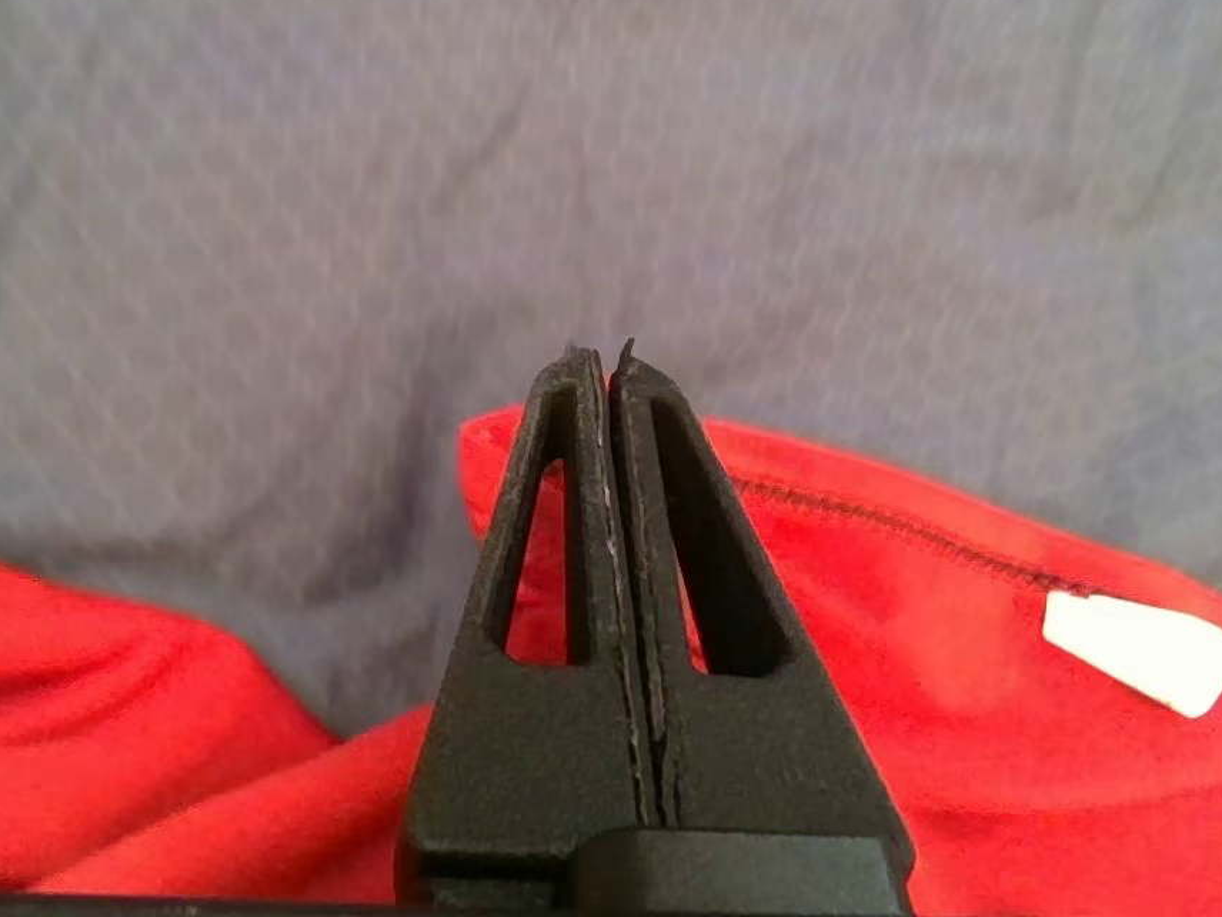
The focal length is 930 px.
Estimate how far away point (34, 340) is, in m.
0.147
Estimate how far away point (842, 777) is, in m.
0.078
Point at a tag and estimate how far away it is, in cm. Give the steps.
Location: (1165, 650)
Endpoints: (1117, 679), (1155, 607)
Apparent span = √((1155 − 1117)² + (679 − 607)²) = 81 px
True span ≈ 1.5 cm
Distance from the camera = focal length × true span ÷ apparent span = 930 × 1.5 ÷ 81 = 17.2 cm
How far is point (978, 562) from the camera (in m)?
0.159
